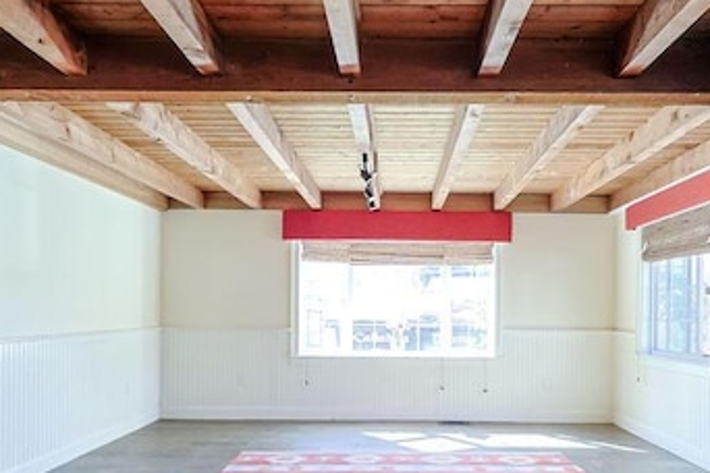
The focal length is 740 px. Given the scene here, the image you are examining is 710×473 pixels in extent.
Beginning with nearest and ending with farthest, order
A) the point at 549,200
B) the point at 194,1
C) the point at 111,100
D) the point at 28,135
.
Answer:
the point at 194,1 < the point at 111,100 < the point at 28,135 < the point at 549,200

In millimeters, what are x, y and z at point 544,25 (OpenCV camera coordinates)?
(837, -914, 3271)

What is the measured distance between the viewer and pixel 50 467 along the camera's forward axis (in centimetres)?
533

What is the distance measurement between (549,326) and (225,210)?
3.63m

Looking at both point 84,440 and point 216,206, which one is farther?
point 216,206

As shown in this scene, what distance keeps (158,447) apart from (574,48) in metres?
4.67

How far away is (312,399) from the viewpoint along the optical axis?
7.69 metres

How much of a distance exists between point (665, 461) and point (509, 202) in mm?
2871

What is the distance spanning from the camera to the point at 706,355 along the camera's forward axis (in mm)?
5461

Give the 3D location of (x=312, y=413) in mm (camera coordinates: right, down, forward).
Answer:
(-442, 1881, 7671)

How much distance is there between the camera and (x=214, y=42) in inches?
132

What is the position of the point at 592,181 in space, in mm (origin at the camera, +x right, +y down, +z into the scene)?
(1994, -453, 6105)

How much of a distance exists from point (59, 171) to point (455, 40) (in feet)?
11.5

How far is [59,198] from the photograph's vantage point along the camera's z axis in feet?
18.7

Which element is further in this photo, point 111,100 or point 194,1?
point 111,100

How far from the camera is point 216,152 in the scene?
586cm

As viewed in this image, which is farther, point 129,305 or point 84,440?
point 129,305

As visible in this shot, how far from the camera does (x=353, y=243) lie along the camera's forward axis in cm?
782

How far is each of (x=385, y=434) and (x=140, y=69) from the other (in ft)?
14.2

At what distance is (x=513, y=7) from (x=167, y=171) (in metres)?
4.59

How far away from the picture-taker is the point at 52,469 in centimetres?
532

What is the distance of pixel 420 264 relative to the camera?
7.80m

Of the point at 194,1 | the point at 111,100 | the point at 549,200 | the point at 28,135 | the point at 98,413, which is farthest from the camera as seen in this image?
the point at 549,200
